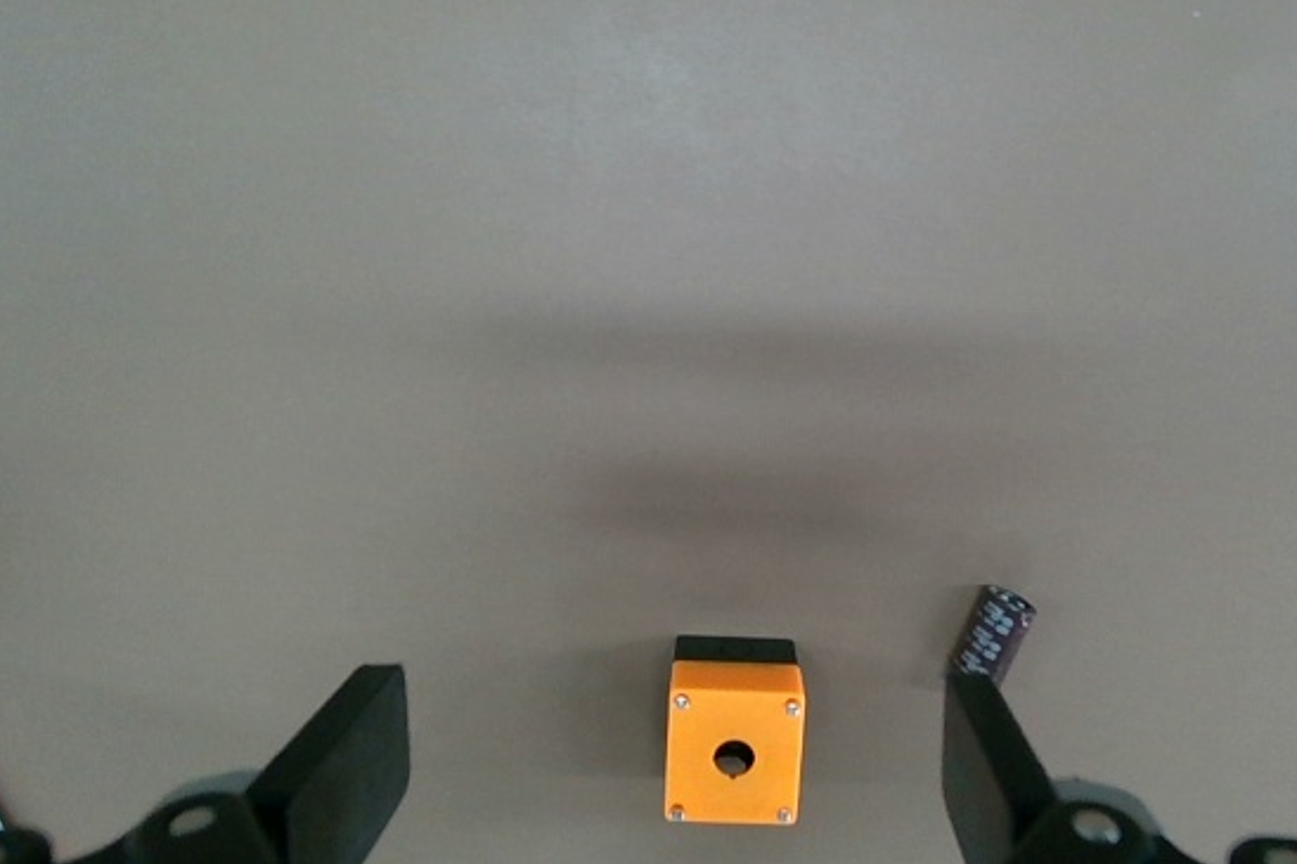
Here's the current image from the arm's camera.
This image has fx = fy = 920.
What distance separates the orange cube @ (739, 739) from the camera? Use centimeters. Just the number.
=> 48.5
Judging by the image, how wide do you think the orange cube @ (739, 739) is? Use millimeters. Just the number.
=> 72
